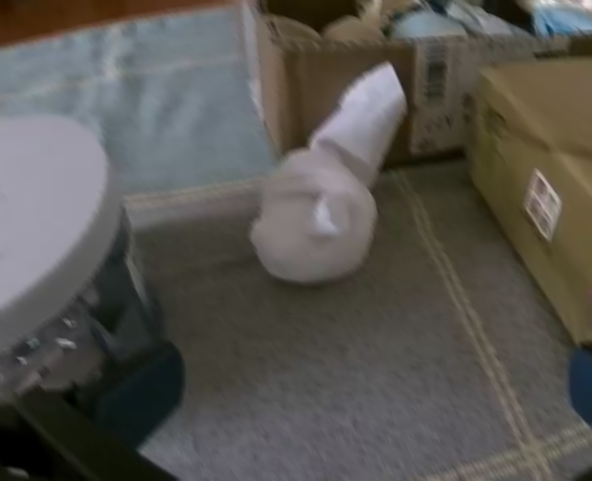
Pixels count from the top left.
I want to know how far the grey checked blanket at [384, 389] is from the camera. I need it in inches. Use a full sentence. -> Relative to the camera, the grey checked blanket at [384, 389] sits at a depth of 7.6 inches.
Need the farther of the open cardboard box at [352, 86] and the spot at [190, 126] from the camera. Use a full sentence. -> Of the open cardboard box at [352, 86] and the spot at [190, 126], the one sitting further away is the spot at [190, 126].
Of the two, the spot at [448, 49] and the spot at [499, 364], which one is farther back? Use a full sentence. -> Comparing the spot at [499, 364] and the spot at [448, 49], the more distant object is the spot at [448, 49].
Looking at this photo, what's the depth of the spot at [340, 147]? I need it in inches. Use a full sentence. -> In this image, the depth of the spot at [340, 147] is roughly 8.9 inches.
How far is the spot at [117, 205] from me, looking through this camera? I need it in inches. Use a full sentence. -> The distance from the camera to the spot at [117, 205] comes out to 6.7 inches.
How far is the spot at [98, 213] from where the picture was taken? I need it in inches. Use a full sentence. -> The spot at [98, 213] sits 6.2 inches from the camera.
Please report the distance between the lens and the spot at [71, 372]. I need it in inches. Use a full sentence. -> The estimated depth of the spot at [71, 372] from the camera is 6.7 inches.
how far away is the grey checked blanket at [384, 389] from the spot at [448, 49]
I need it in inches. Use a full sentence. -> The distance of the spot at [448, 49] from the grey checked blanket at [384, 389] is about 5.4 inches.
